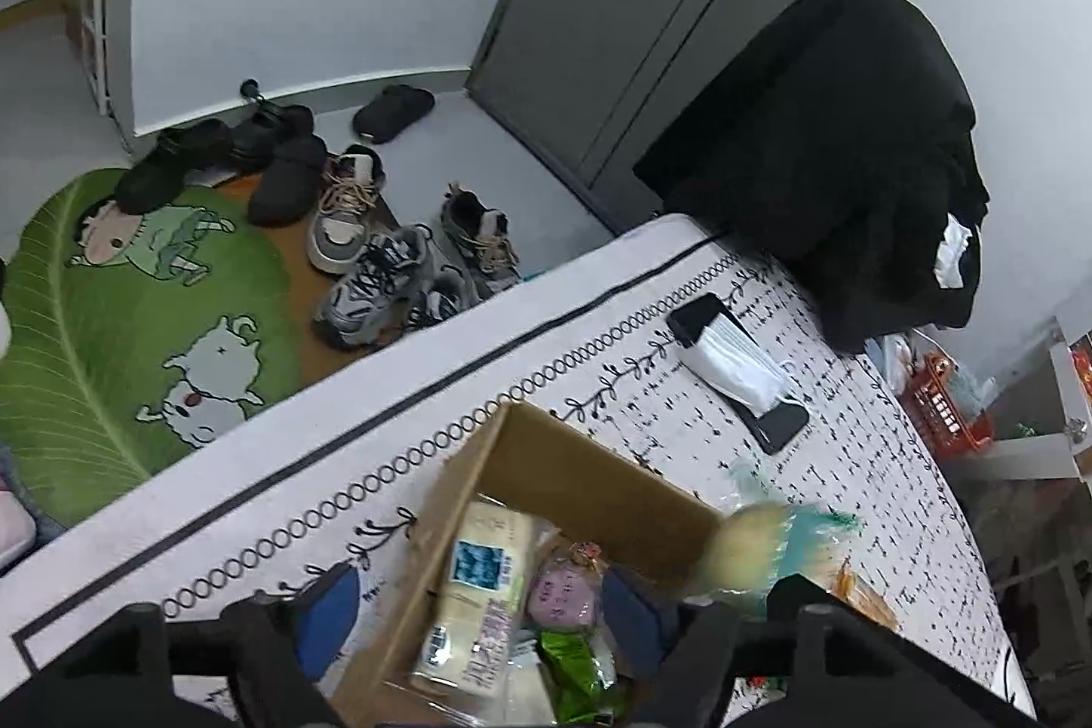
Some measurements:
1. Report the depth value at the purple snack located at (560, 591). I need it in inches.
Roughly 11.6 inches
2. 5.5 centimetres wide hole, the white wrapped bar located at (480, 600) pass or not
Yes
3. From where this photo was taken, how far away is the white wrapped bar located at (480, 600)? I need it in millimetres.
Roughly 264 millimetres
